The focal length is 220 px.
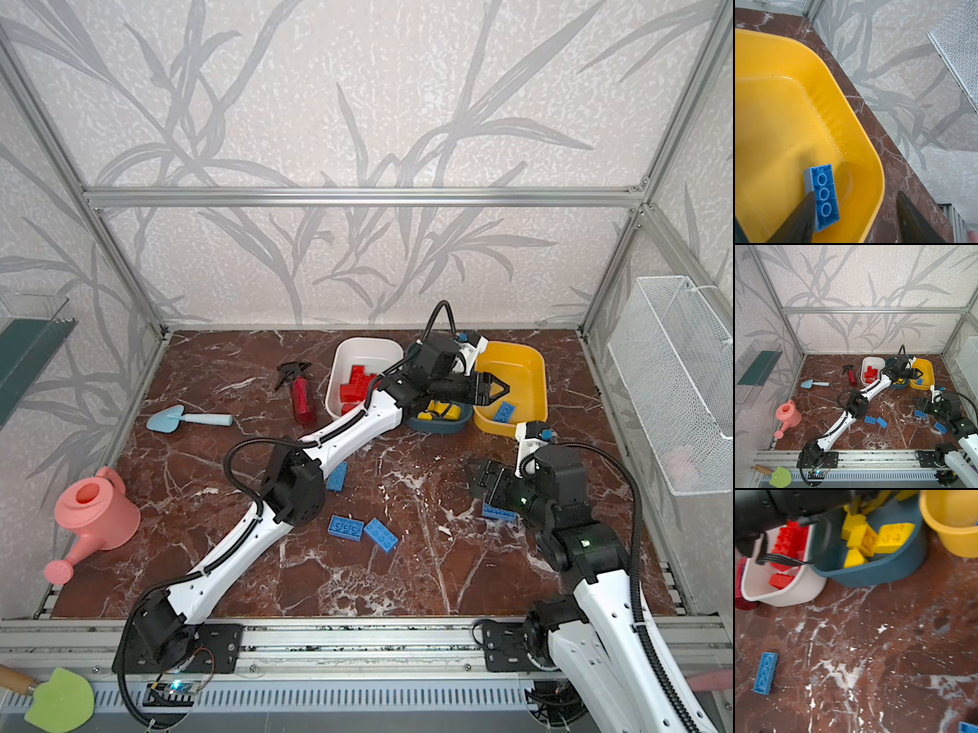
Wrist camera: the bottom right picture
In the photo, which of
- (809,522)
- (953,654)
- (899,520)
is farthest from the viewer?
(899,520)

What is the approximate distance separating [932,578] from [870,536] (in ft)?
0.358

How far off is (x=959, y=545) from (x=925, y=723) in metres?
0.175

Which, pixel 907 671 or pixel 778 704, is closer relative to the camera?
pixel 907 671

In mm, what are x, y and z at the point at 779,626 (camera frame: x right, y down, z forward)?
(-143, 28, 408)

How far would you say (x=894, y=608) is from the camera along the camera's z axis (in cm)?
29.3

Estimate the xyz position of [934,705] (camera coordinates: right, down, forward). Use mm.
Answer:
(81, 92, 230)

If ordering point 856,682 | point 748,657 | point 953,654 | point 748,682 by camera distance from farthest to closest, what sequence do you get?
point 748,657, point 748,682, point 856,682, point 953,654

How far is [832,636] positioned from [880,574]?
117 millimetres

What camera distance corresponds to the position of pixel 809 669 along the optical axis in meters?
0.337

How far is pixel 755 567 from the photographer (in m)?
0.421

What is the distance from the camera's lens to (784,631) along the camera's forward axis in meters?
0.396

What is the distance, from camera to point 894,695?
0.838 feet

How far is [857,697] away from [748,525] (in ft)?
0.702

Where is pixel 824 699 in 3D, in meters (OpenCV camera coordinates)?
(-0.045, 0.115, 0.305)

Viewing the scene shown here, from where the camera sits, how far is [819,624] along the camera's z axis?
356 mm

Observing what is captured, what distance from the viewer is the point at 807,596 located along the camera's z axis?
0.360 metres

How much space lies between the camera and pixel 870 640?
29.6cm

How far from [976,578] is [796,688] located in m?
0.284

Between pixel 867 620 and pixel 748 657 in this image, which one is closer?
pixel 867 620

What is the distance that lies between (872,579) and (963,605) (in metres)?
0.112

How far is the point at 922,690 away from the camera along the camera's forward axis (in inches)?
9.49

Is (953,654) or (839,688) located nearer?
(953,654)
